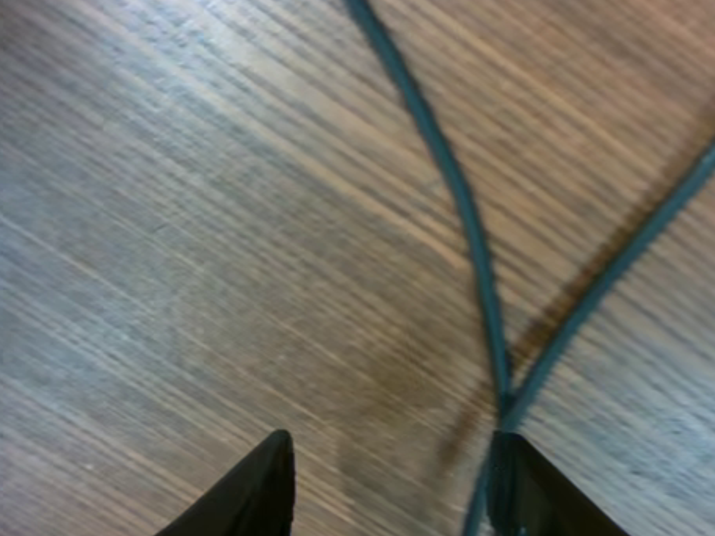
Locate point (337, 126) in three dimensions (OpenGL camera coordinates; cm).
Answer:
(-0.4, 2.9, -10.4)

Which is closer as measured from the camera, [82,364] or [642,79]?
[642,79]

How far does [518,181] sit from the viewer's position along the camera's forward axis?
0.334ft

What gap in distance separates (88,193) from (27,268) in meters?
0.02

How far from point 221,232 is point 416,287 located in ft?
0.14

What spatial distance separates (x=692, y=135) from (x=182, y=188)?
0.345 ft

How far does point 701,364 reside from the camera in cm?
10.4

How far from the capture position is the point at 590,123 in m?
0.10

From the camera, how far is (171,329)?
11.8 centimetres

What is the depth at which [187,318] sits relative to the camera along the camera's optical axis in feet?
0.38

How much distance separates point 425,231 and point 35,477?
0.371ft

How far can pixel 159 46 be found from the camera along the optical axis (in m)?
0.11

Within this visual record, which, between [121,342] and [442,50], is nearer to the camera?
[442,50]

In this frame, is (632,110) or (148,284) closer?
(632,110)

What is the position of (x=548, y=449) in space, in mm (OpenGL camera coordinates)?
(44, -41, -113)

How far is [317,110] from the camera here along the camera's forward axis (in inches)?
4.10

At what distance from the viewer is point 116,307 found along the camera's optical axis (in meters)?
0.12

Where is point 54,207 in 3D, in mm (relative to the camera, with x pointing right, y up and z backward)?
(-65, 13, -115)

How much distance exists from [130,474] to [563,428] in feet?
0.34

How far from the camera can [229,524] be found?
6.2 cm

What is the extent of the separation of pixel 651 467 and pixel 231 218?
0.11 m
